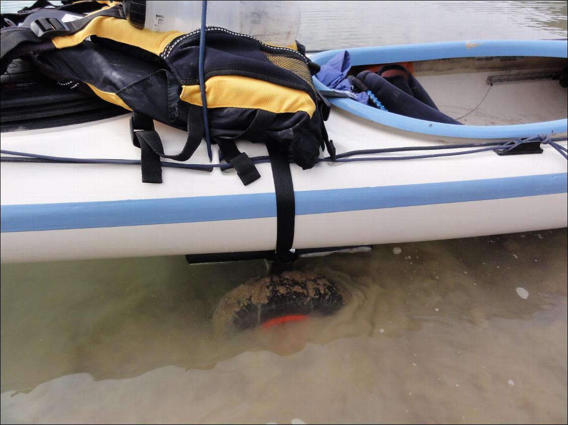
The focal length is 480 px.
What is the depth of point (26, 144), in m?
0.67
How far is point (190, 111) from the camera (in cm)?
66.8
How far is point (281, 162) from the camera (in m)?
0.72
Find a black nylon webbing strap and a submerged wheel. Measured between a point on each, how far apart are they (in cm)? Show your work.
Black nylon webbing strap: at (283, 204), depth ≈ 70.2 cm
Submerged wheel: at (278, 301), depth ≈ 88.1 cm
Offset across the image ≈ 17.5 cm
Depth offset = 88.1 − 70.2 = 17.9 cm
Distance = √(offset across the image² + depth offset²) = √(17.5² + 17.9²) = 25.0 cm
